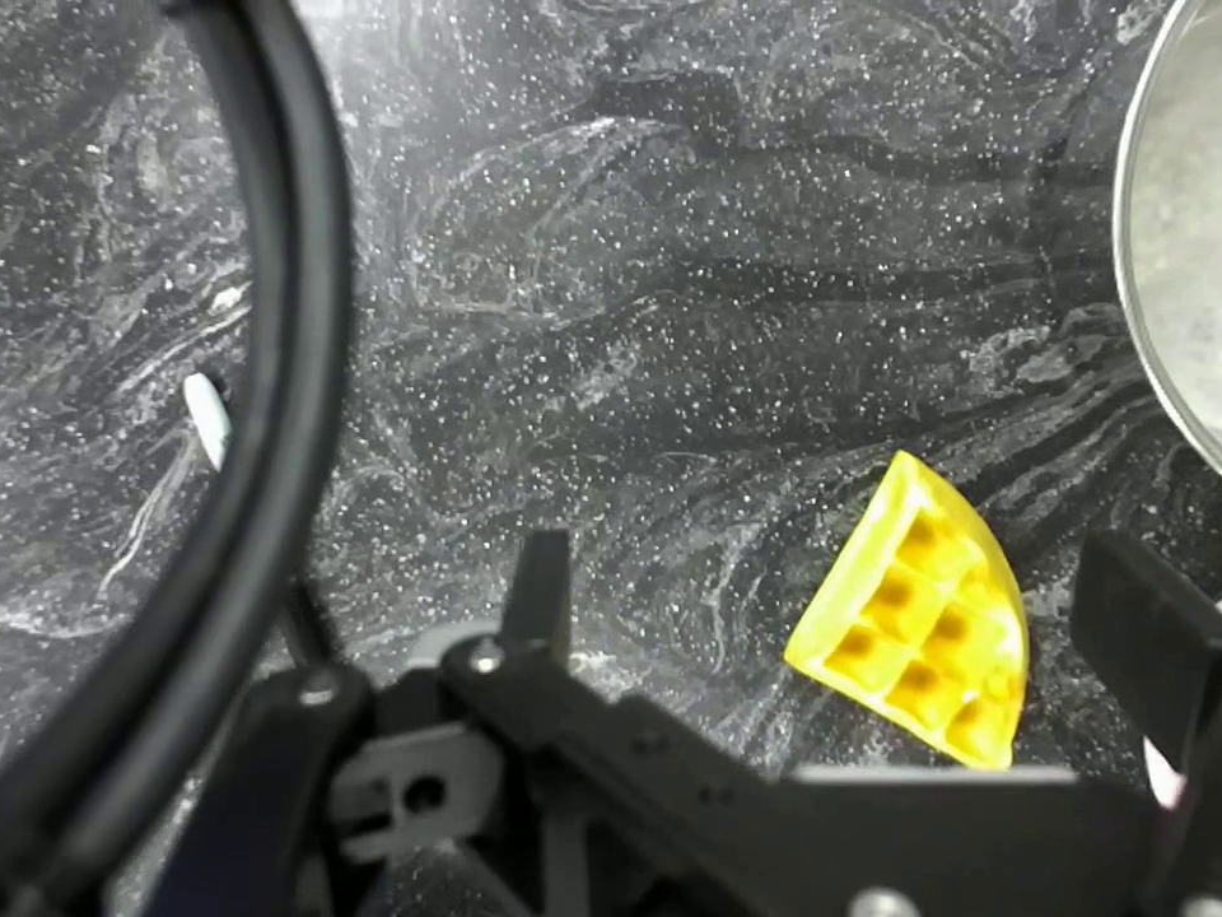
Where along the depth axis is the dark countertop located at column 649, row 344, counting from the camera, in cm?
33.4 cm.
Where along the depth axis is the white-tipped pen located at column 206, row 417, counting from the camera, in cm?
34.6 cm.
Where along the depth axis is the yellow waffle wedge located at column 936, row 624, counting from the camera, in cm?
30.4 cm.
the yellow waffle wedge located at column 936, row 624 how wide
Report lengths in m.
0.070 m.
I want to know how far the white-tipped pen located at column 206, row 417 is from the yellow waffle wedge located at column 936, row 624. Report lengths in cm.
26.9 cm.
